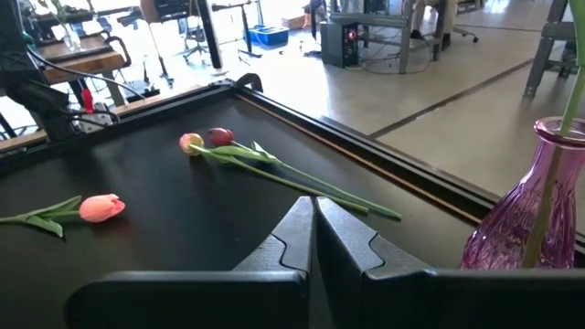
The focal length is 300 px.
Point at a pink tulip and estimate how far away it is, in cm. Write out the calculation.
Pixel: (101, 206)
Edge pixels: (100, 196), (103, 220)
Apparent span = √((103 − 100)² + (220 − 196)²) = 24 px
Real span ≈ 3.0 cm
Depth = focal length × real span / apparent span = 300 × 3.0 / 24 = 37.5 cm
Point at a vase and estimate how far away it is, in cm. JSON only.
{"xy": [496, 242], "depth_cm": 21.7}
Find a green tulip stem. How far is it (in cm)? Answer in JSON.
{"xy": [533, 248], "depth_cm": 19.6}
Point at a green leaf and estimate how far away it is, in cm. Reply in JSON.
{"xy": [33, 220], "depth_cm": 37.8}
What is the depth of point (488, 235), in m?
0.223
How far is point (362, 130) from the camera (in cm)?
219.4
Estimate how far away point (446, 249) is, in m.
0.283
